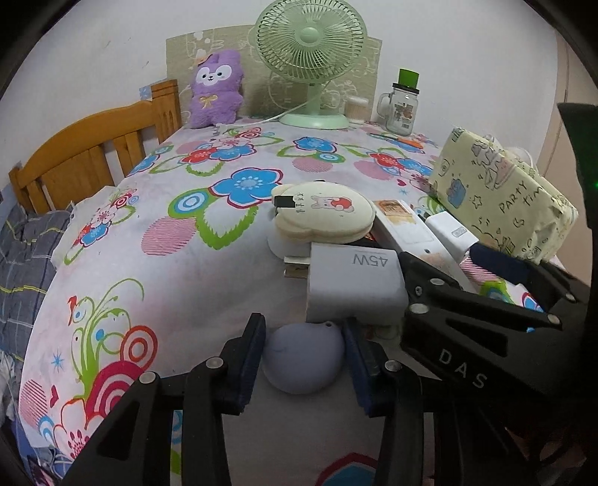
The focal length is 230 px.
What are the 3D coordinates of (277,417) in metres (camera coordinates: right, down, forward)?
(-0.012, 0.076, 0.093)

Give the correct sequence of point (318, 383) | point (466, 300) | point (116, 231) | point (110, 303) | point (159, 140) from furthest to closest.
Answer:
point (159, 140) → point (116, 231) → point (110, 303) → point (318, 383) → point (466, 300)

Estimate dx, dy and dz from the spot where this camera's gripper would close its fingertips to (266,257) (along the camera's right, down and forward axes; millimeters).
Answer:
(-26, -37, 36)

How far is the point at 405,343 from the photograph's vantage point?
0.079 m

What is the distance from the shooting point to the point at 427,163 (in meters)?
0.356

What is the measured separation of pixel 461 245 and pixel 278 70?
0.445 metres

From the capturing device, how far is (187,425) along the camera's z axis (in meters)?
0.045

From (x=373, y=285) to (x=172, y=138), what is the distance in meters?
0.519

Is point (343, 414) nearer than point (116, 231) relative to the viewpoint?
Yes

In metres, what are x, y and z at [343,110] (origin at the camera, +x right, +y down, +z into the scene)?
(0.123, -0.440, 0.562)

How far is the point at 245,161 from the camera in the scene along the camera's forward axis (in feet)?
0.951

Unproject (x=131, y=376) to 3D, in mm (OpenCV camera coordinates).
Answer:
(-100, 68, 94)

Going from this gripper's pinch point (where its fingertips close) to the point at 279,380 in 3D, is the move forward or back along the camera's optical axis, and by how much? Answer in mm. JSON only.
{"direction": "back", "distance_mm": 32}

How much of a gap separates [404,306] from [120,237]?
9.70 inches

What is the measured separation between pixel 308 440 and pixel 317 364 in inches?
1.58

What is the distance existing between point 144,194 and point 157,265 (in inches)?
5.53

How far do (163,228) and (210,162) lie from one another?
0.505ft

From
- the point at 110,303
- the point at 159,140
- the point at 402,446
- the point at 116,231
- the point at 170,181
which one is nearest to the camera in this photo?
the point at 402,446

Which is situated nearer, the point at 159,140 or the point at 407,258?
the point at 407,258

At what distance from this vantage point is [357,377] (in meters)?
0.080

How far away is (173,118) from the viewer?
45.9cm

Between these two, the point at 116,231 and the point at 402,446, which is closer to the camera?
the point at 402,446

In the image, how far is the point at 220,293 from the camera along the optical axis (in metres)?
0.142

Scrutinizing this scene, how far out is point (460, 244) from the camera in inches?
6.15

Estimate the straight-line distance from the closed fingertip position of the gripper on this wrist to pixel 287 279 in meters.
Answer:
0.034

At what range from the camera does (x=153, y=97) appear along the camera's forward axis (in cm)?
39.5

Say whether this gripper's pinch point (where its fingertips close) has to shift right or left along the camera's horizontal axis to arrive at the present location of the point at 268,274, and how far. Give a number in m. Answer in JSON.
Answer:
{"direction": "left", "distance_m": 0.022}
